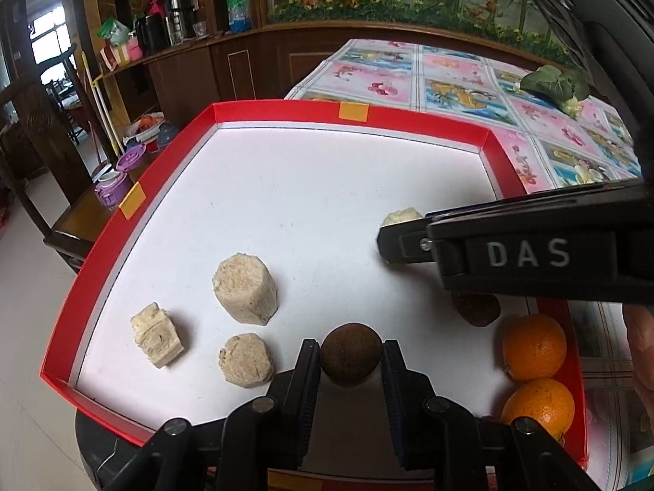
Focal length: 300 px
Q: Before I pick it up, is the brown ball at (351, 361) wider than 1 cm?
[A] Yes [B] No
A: [A] Yes
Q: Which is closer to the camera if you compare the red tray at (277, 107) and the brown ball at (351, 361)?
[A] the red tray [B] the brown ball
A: [B] the brown ball
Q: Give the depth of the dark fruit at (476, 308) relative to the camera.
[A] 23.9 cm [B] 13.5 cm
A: [B] 13.5 cm
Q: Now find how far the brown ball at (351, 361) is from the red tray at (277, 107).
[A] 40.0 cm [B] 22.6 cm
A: [B] 22.6 cm
